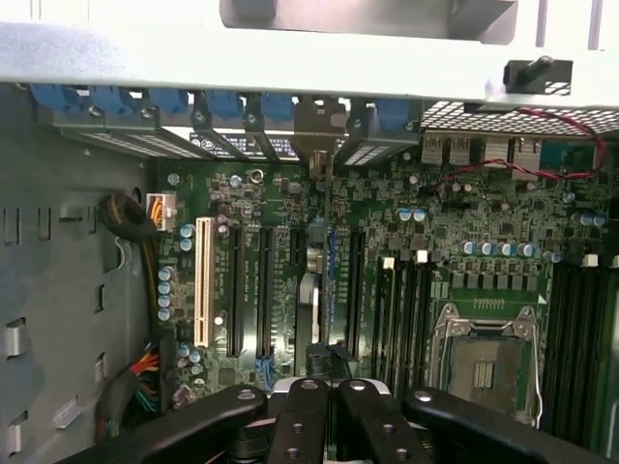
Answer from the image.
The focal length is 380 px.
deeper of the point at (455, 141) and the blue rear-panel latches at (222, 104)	The point at (455, 141)
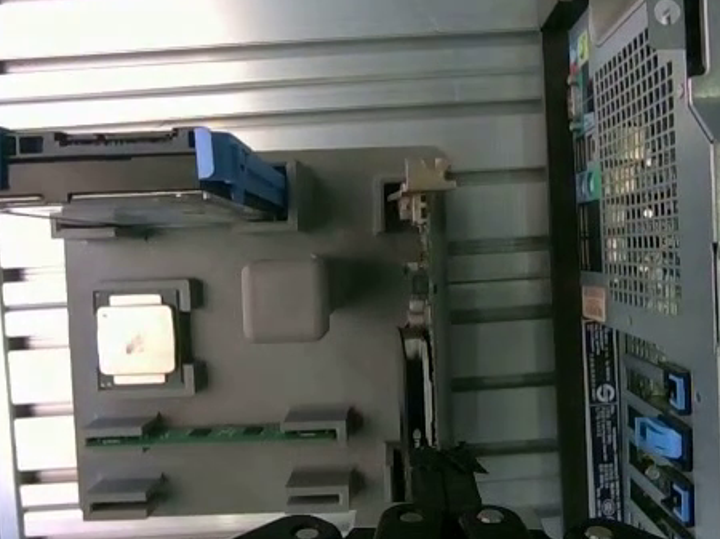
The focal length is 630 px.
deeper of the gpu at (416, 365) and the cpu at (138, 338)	The cpu
